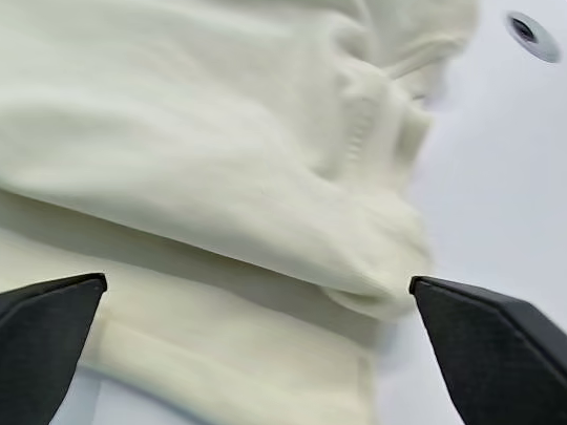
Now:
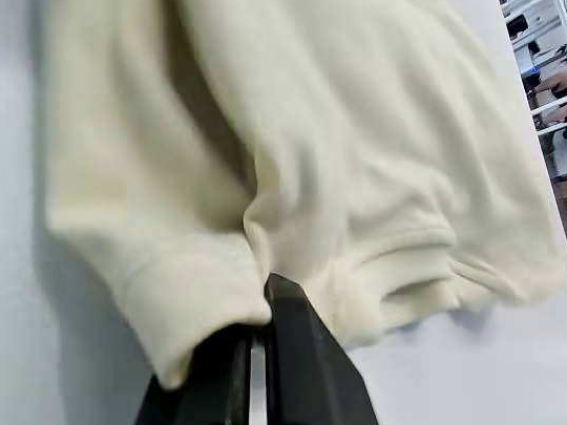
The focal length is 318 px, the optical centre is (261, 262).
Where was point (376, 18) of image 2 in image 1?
out of view
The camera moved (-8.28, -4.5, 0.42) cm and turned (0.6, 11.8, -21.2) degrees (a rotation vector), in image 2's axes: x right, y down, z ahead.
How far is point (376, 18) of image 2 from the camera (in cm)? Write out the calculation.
Same point in image 1: out of view, so can't triangulate
Estimated depth ≈ 14.3 cm
